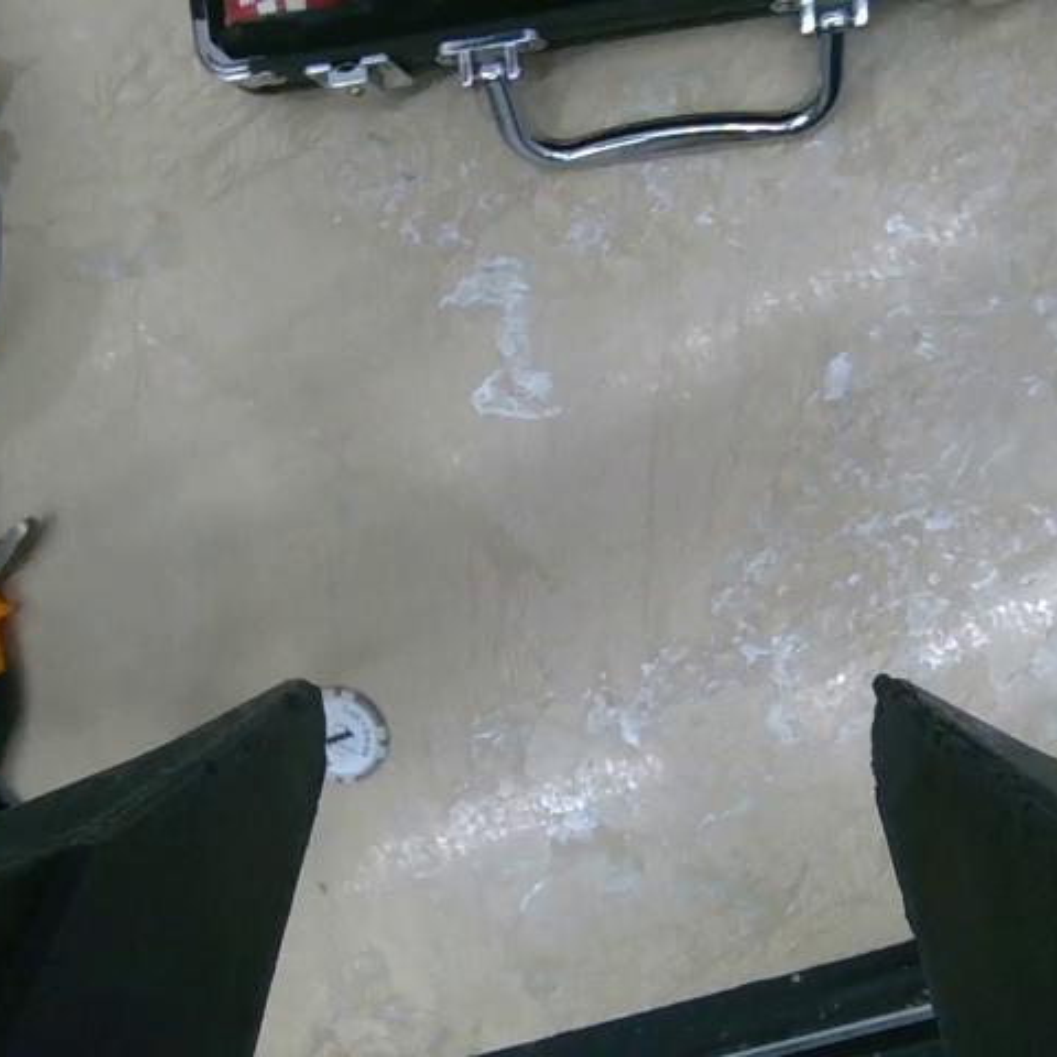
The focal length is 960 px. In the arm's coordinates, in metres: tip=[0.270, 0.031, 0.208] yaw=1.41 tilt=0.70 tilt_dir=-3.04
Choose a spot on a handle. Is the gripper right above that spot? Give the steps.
Handle: pixel (487, 56)
Going straight down, the gripper lands at: (715, 535)
Offset right in the picture ≈ -0.068 m
Offset up in the picture ≈ 0.152 m
Picture right, in the arm's axes = (cos(yaw), sin(yaw)) = (cos(1.41), sin(1.41)) = (0.160, 0.987)
Picture up, in the arm's axes = (-sin(yaw), cos(yaw)) = (-0.987, 0.160)
Move = offset right * picture right + offset up * picture up = -0.068 * (0.160, 0.987) + 0.152 * (-0.987, 0.160) = (-0.161, -0.043) m
New position = tip + move = (0.270, 0.031) + (-0.161, -0.043) = (0.109, -0.012) m
Length of the move = sqrt((-0.161)^2 + (-0.043)^2) = 0.167 m
Lined up (within 0.02 m)? 0.167 >= 0.02, so no
